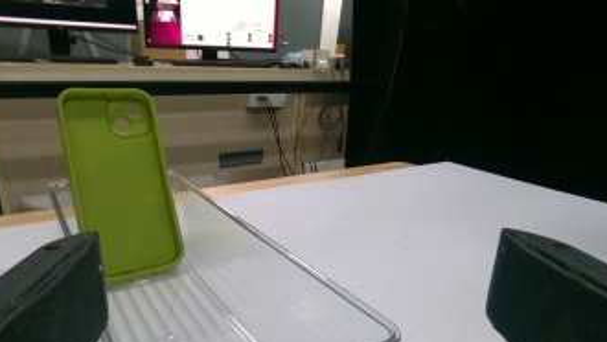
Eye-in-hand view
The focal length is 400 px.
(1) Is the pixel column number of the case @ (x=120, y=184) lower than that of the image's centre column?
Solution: Yes
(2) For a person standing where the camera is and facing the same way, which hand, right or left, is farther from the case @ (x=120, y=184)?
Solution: Right
